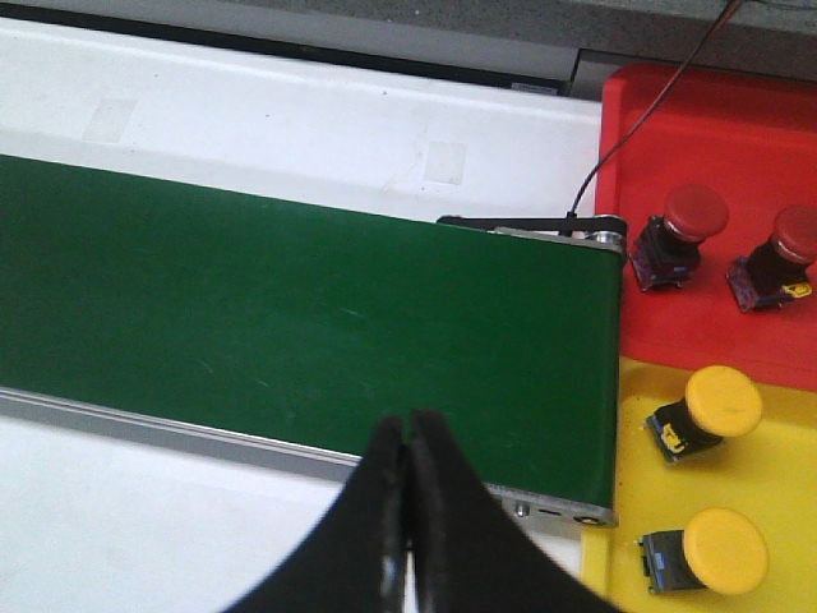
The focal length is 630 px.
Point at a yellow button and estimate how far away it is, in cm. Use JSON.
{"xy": [724, 548], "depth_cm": 29.0}
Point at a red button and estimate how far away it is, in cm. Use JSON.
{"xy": [696, 213], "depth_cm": 37.8}
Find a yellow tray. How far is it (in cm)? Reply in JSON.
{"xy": [761, 475], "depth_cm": 38.1}
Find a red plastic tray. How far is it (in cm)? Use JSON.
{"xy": [735, 134], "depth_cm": 50.5}
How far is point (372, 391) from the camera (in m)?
0.335
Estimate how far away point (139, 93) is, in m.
0.535
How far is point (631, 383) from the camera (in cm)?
39.4
